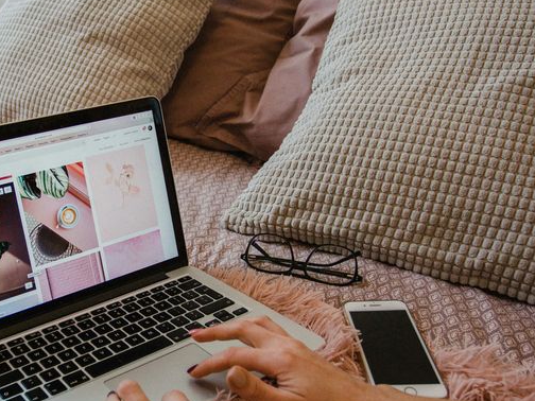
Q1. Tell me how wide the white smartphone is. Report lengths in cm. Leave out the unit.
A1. 6.5

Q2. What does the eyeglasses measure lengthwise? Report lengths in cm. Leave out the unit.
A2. 14.1

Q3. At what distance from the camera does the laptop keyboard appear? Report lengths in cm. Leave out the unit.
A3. 73.2

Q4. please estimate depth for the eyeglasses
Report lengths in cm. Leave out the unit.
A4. 89.0

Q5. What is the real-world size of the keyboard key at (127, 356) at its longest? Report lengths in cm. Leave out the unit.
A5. 8.4

